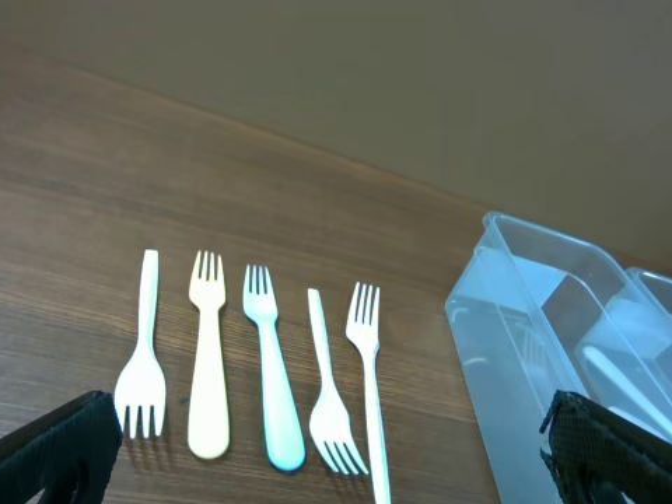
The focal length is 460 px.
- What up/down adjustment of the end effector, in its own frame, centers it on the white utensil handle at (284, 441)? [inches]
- 5.5 in down
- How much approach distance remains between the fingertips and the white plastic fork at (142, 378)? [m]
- 0.130 m
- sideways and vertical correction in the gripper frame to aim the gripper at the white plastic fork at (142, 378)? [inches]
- 4.4 in left / 4.2 in down
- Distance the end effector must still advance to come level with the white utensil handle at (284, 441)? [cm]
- 11.5 cm
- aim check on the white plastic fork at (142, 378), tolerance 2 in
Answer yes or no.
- no
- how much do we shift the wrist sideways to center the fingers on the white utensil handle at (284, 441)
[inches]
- 1.2 in left
